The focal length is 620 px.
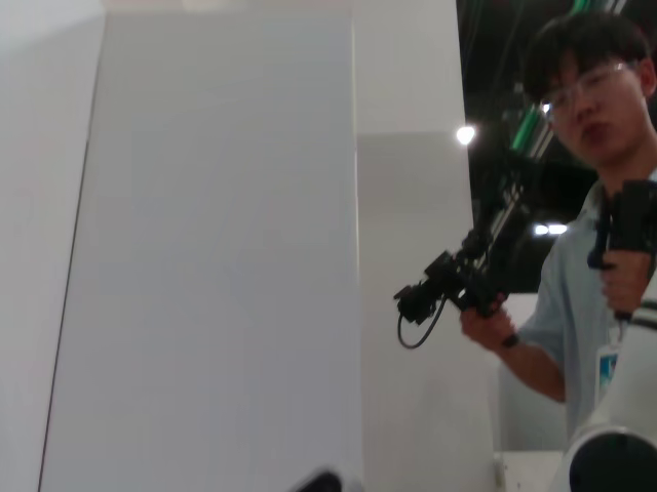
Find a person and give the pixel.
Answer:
[595,205]

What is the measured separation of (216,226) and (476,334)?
55.6cm

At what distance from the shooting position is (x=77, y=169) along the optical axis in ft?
2.985

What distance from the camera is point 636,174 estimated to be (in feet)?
3.491

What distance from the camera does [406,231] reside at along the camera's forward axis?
188.5cm

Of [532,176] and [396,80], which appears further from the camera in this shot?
[396,80]

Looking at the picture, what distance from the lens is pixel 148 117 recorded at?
938 mm

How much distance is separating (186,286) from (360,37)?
4.929 ft

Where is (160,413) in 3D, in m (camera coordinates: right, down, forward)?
(-0.209, 0.215, 0.818)

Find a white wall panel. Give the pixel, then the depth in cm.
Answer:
(206, 257), 88.0 cm

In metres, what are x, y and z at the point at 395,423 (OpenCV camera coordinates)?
(0.199, 0.471, 1.685)

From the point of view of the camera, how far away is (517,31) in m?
4.633

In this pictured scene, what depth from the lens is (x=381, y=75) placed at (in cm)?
207.5

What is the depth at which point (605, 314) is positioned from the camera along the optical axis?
105.0 centimetres

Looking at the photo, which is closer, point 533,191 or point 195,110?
point 195,110

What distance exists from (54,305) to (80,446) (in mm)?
187

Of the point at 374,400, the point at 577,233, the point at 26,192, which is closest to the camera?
the point at 26,192

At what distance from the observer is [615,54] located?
3.375ft

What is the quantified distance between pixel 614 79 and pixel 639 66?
49 mm
